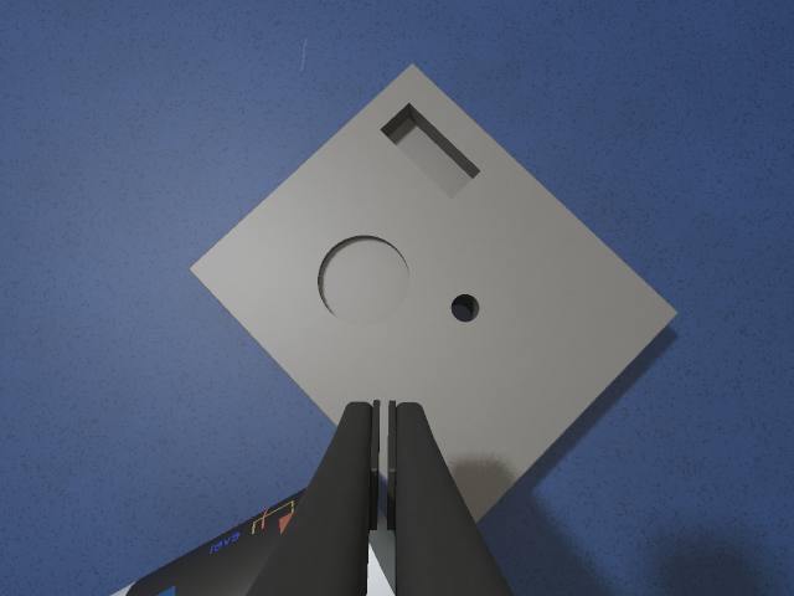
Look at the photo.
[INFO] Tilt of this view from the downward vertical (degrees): 9 degrees
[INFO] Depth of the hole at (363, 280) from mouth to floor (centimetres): 0.5 cm
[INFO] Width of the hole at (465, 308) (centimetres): 1.1 cm
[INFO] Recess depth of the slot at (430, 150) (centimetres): 1.4 cm
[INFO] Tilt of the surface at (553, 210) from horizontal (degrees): 0 degrees
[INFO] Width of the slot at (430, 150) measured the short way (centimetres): 1.7 cm
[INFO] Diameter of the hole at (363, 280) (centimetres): 3.7 cm
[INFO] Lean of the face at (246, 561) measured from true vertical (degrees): 44 degrees
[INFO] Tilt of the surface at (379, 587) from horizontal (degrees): 3 degrees
